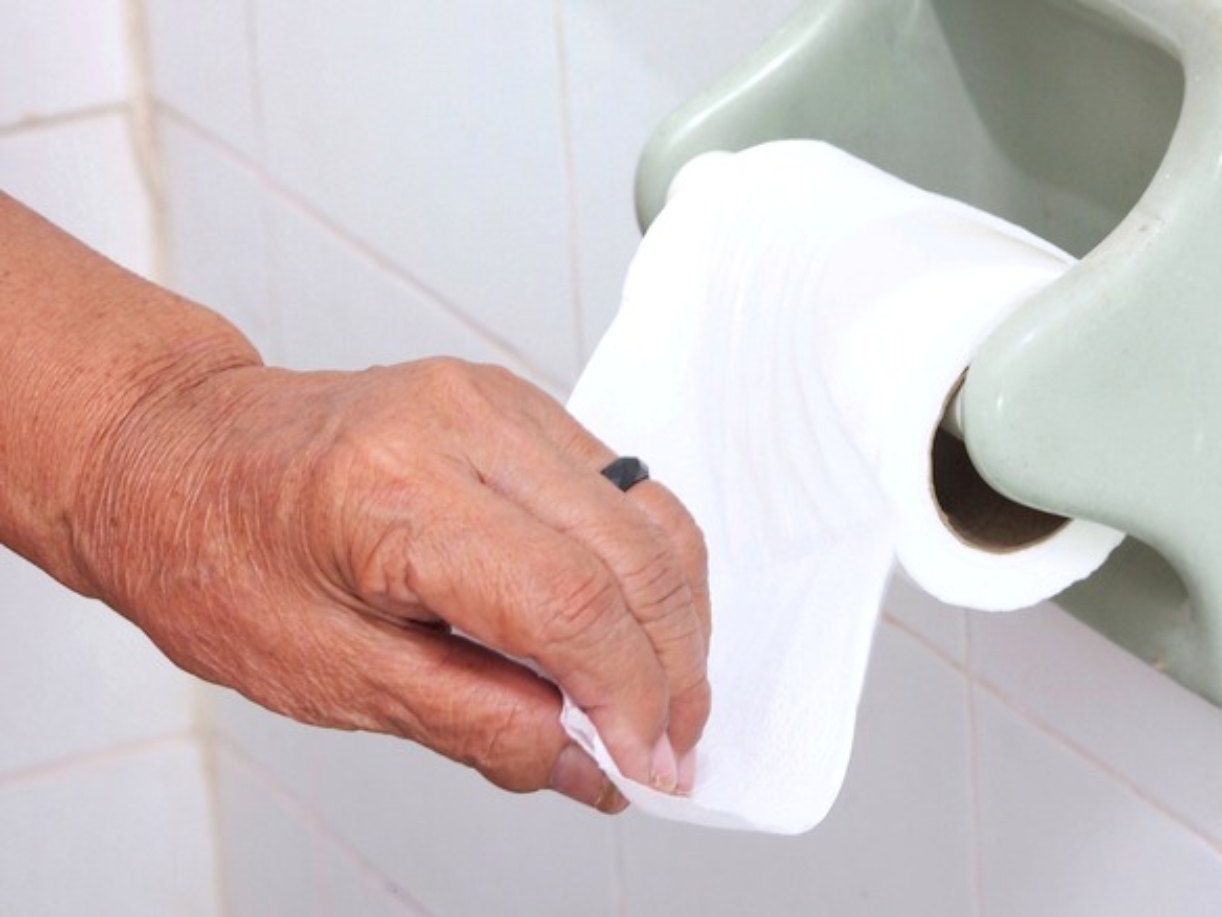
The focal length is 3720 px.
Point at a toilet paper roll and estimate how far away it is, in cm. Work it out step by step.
Position in the image: (815, 442)
Opposite edges: (796, 832), (827, 147)
Size in pixels = √((827 - 796)² + (832 - 147)²) = 686 px
Actual size ≈ 15.5 cm
Depth = focal length · actual size / size in pixels = 3720 · 15.5 / 686 = 84.1 cm
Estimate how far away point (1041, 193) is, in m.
0.93
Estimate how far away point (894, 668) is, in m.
1.08
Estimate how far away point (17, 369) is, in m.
0.93
